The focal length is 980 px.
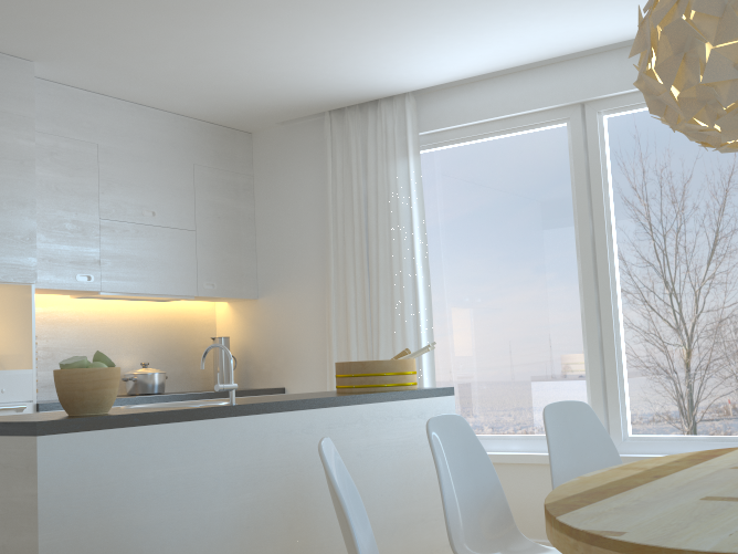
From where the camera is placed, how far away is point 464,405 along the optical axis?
5843 millimetres

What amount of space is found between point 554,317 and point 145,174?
2542mm

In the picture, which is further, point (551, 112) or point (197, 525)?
point (551, 112)

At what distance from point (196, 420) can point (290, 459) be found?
52cm

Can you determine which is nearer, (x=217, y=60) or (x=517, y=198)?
(x=217, y=60)

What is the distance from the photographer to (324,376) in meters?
6.29

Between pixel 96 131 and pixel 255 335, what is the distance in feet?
6.01

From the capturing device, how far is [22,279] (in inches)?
187

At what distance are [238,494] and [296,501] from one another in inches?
12.9

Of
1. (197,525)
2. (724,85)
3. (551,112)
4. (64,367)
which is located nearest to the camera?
(724,85)

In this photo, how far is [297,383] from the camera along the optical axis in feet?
21.0

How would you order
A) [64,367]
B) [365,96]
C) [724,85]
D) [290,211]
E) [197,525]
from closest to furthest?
[724,85]
[64,367]
[197,525]
[365,96]
[290,211]

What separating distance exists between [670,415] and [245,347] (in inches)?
111

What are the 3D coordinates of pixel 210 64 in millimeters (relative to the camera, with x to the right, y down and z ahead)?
(-848, -1136, 5172)

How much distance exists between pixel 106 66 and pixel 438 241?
221 centimetres

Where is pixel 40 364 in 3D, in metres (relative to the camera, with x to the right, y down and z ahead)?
(-1.89, 0.50, 5.52)

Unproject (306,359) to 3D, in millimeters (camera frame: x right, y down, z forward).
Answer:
(-409, 540, 6370)

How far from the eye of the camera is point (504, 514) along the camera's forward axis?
3.17 meters

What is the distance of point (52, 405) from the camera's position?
485 centimetres

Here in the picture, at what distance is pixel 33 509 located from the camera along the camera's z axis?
2.60 meters

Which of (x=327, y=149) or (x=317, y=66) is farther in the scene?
(x=327, y=149)

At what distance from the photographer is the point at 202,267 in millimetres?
6179

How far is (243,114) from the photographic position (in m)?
6.22
